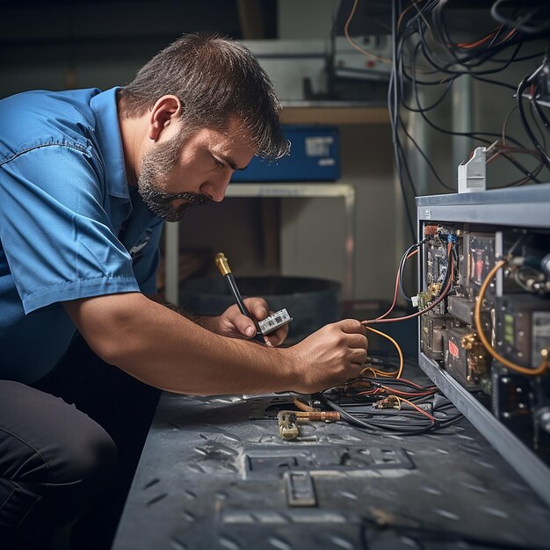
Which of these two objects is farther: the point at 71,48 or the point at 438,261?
the point at 71,48

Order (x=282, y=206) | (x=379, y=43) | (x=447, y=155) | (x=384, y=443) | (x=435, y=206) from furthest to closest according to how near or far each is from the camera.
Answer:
(x=282, y=206), (x=447, y=155), (x=379, y=43), (x=435, y=206), (x=384, y=443)

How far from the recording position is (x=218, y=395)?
1145mm

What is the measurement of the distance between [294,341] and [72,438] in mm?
991

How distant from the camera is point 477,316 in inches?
31.5

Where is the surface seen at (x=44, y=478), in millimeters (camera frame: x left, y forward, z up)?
(343, 934, -303)

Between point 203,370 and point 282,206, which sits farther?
point 282,206

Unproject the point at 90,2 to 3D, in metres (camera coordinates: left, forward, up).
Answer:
(0.97, 3.29, 1.43)

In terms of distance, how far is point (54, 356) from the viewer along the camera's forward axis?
120cm

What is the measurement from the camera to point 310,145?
7.80 ft

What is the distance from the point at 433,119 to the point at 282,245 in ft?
3.25

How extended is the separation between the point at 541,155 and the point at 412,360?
499 mm

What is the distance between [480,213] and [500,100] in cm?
146

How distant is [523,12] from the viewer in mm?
1275

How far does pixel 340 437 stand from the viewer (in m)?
0.91

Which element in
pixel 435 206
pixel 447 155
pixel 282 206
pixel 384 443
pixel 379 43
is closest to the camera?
pixel 384 443

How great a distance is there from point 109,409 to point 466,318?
85 cm

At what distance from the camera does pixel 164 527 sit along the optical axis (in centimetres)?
65

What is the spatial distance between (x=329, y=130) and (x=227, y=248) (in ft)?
4.15

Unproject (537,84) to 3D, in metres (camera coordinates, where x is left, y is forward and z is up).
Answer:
(-0.42, 1.00, 0.30)

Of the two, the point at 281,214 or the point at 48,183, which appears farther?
the point at 281,214

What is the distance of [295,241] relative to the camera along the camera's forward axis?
3107 mm

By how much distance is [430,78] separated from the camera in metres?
2.33
